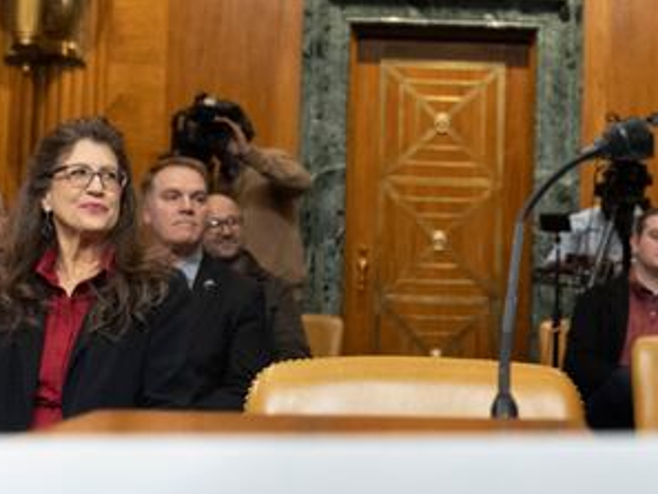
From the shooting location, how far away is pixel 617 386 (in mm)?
4094

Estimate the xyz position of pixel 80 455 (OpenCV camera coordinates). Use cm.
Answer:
(-5, 4, 31)

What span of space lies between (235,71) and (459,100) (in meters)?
1.11

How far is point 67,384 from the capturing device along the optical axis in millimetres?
3032

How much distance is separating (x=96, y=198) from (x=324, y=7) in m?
3.86

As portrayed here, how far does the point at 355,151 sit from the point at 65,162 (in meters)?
3.81

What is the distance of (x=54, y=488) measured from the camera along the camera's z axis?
12.2 inches

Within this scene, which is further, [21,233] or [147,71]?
[147,71]

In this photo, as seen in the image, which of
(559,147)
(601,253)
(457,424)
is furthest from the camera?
(559,147)

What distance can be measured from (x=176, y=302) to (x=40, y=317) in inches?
11.4

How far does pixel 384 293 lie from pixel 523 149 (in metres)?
1.00

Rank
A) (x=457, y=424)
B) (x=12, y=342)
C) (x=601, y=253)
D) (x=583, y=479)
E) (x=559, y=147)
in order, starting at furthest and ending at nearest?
(x=559, y=147) → (x=601, y=253) → (x=12, y=342) → (x=457, y=424) → (x=583, y=479)

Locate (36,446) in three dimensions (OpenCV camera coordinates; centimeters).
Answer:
(-6, 4, 30)

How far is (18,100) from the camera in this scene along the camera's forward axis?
6922 mm

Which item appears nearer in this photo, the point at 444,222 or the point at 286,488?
the point at 286,488

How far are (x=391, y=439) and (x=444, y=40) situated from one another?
6.92 meters

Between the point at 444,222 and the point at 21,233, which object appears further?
the point at 444,222

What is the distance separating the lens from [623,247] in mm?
5534

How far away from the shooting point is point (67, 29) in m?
6.76

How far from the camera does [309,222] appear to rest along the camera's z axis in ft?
22.8

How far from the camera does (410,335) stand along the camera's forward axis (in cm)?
699

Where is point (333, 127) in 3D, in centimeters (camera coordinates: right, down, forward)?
(3, -58, 694)

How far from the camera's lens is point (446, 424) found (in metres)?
0.68
